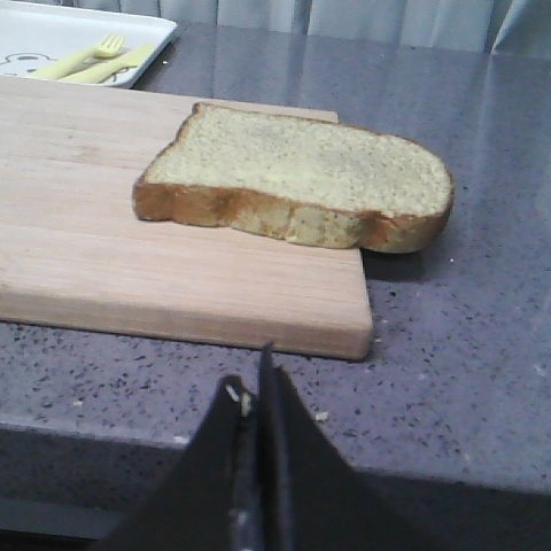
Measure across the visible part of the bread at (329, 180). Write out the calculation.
Physical size ≈ 13.9 cm
Edges: (158, 154), (453, 199)
Apparent size = sqrt((453 - 158)^2 + (199 - 154)^2) = 298 px
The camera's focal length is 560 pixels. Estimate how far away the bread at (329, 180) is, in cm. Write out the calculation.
Depth = focal length * physical size / apparent size = 560 * 13.9 / 298 = 26.1 cm
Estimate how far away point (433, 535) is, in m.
0.179
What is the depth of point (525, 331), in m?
0.235
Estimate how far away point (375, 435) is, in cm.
18.2
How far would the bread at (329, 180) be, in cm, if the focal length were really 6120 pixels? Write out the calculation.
Depth = focal length * physical size / apparent size = 6120 * 13.9 / 298 = 285.5 cm
